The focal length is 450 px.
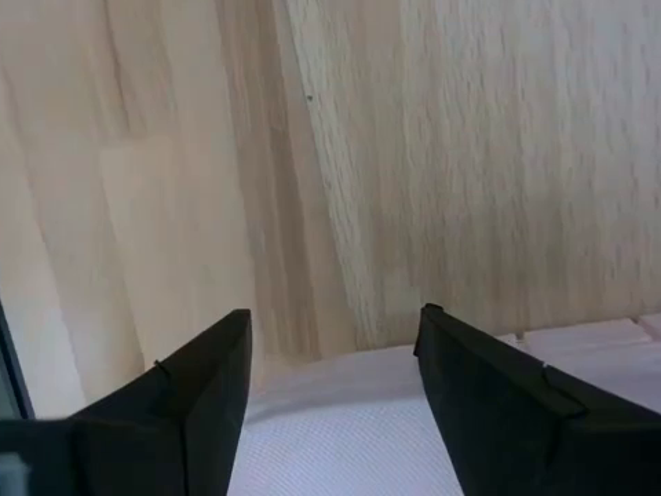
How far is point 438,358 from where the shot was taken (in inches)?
3.68

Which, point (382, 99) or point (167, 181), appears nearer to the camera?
point (382, 99)

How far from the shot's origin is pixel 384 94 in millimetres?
137

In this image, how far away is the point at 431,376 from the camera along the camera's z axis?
9.7cm

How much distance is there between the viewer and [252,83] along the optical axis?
0.488ft

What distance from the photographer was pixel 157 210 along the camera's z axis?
6.70 inches

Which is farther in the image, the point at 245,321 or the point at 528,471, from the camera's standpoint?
the point at 245,321

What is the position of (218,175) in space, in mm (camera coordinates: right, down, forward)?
(-41, -27, 160)

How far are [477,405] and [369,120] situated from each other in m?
0.09

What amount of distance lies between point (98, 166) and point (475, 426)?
165 millimetres

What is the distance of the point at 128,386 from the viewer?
64 millimetres

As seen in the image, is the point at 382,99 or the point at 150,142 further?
the point at 150,142

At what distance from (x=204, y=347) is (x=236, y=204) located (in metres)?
0.09

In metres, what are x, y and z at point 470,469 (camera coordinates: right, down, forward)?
(0.025, 0.040, 0.082)

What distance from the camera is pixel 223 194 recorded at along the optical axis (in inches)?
6.32

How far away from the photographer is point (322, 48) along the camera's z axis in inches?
5.52

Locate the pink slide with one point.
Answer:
(328, 405)

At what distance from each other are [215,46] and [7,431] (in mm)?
144
